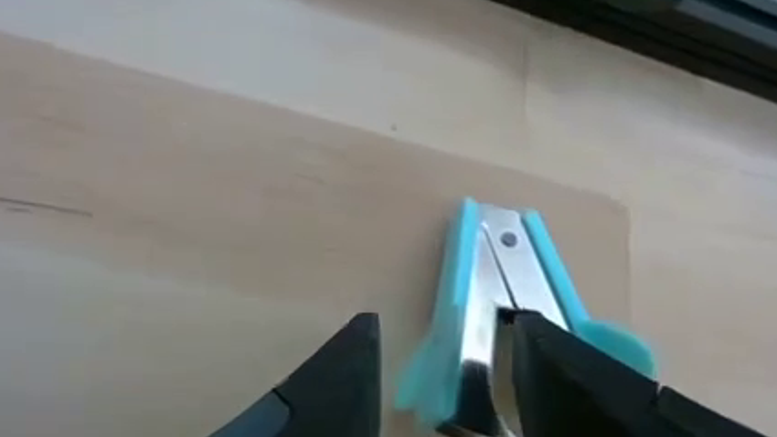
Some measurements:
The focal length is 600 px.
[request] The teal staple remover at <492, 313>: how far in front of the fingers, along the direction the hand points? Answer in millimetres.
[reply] about 13 millimetres
